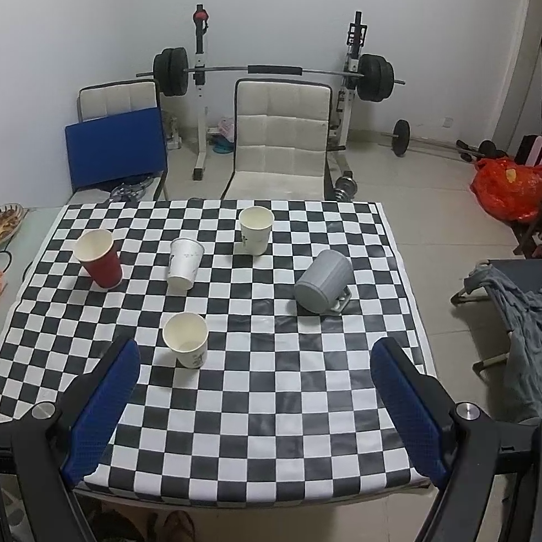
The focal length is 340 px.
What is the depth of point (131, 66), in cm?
203.2
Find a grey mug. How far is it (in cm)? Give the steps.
Location: (322, 289)
Endpoints: (309, 310), (348, 258)
Size in pixels = √((348 − 309)² + (310 − 258)²) = 65 px
Physical size ≈ 12.7 cm
Depth = focal length × physical size / size in pixels = 340 × 12.7 / 65 = 66.4 cm
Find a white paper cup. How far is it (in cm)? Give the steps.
Location: (188, 251)
Endpoints: (182, 293), (188, 238)
Size in pixels = √((188 − 182)² + (293 − 238)²) = 55 px
Physical size ≈ 11.3 cm
Depth = focal length × physical size / size in pixels = 340 × 11.3 / 55 = 69.9 cm
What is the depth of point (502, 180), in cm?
186.6
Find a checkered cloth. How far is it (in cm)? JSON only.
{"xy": [282, 416], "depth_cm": 51.6}
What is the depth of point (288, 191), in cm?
143.1
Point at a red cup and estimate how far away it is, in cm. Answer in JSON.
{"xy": [92, 249], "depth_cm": 63.6}
